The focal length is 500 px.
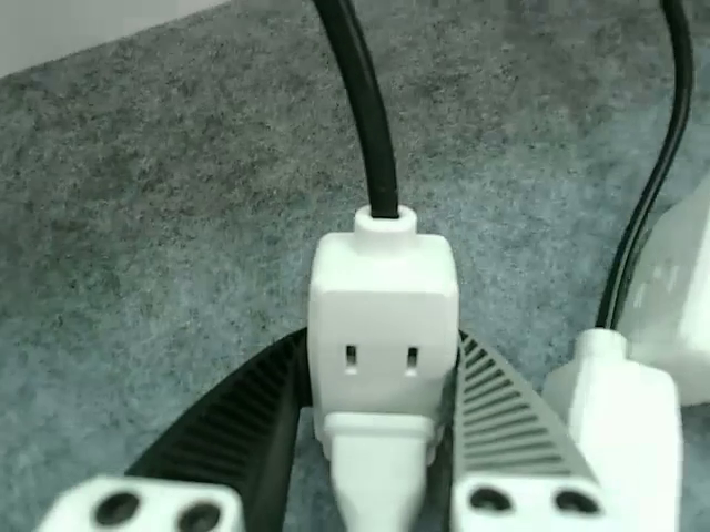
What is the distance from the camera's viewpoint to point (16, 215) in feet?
0.556

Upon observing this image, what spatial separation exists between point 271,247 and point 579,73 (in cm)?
11.7

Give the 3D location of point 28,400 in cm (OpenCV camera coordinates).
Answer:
(-9.4, 3.9, 14.5)

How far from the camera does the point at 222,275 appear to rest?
153 mm

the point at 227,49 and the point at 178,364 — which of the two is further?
the point at 227,49

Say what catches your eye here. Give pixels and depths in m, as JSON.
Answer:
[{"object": "plug", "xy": [377, 478], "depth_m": 0.107}, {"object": "white outlet socket", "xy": [383, 283], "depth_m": 0.105}]

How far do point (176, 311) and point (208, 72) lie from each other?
0.302ft

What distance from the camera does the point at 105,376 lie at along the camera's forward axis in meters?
0.145

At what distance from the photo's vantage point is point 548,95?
165mm

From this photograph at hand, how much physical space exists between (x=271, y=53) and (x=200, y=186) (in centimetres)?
5.9

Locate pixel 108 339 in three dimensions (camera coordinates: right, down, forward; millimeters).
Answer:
(-73, 22, 150)

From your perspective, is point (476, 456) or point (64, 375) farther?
point (64, 375)

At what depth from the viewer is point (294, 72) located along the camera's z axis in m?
0.180

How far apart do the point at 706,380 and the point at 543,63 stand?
11.4 cm

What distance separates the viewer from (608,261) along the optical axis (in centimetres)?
14.2

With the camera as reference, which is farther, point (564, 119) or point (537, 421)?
point (564, 119)

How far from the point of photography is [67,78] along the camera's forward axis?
0.193 metres

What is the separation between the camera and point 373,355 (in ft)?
0.357
